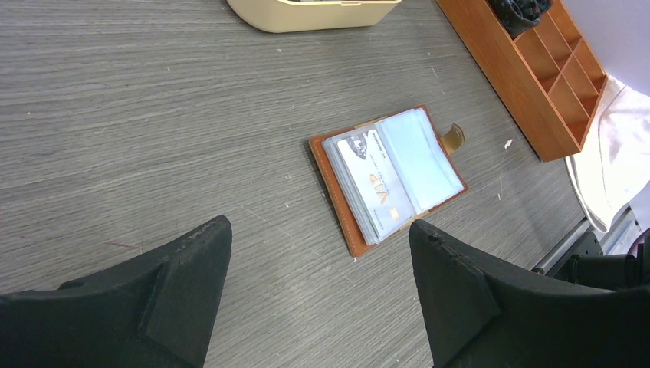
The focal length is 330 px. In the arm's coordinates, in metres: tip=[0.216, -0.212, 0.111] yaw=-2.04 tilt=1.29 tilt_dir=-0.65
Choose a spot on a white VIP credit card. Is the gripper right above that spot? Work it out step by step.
White VIP credit card: pixel (362, 149)
Spot straight below the gripper: (247, 255)
Gap right in the image ≈ 0.086 m
Gap up in the image ≈ 0.094 m
Image right, in the arm's axes = (cos(yaw), sin(yaw)) = (cos(-2.04), sin(-2.04)) = (-0.452, -0.892)
Image up, in the arm's axes = (-sin(yaw), cos(yaw)) = (0.892, -0.452)
Move = gap right × image right + gap up × image up = 0.086 × (-0.452, -0.892) + 0.094 × (0.892, -0.452) = (0.045, -0.119) m
New position = tip + move = (0.216, -0.212) + (0.045, -0.119) = (0.261, -0.331) m
Length of the move = √(0.045² + (-0.119)²) = 0.127 m
Lined up (within 0.02 m)? 0.127 ≥ 0.02, so no
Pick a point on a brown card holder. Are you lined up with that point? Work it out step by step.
Brown card holder: pixel (452, 139)
Spot straight below the gripper: (247, 255)
Gap right in the image ≈ 0.203 m
Gap up in the image ≈ 0.134 m
Image right, in the arm's axes = (cos(yaw), sin(yaw)) = (cos(-2.04), sin(-2.04)) = (-0.452, -0.892)
Image up, in the arm's axes = (-sin(yaw), cos(yaw)) = (0.892, -0.452)
Move = gap right × image right + gap up × image up = 0.203 × (-0.452, -0.892) + 0.134 × (0.892, -0.452) = (0.028, -0.242) m
New position = tip + move = (0.216, -0.212) + (0.028, -0.242) = (0.244, -0.454) m
Length of the move = √(0.028² + (-0.242)²) = 0.244 m
Lined up (within 0.02 m)? 0.244 ≥ 0.02, so no
